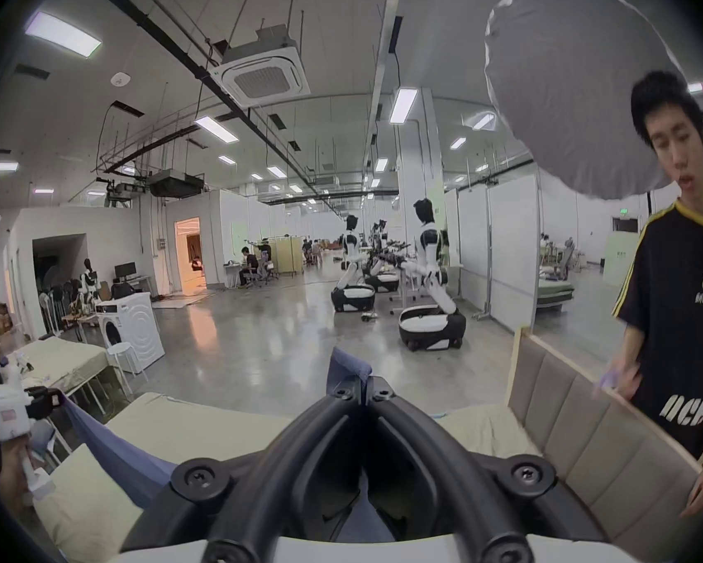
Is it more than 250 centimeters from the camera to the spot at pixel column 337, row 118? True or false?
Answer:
True.
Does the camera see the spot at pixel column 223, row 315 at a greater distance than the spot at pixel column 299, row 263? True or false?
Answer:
False.
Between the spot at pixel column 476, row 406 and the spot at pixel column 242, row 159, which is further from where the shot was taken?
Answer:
The spot at pixel column 242, row 159.
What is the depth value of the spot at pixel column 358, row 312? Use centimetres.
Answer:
388 centimeters.
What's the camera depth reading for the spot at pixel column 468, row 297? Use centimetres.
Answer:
359 centimeters.
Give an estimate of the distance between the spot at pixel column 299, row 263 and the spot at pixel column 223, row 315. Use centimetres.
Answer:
408 centimeters.
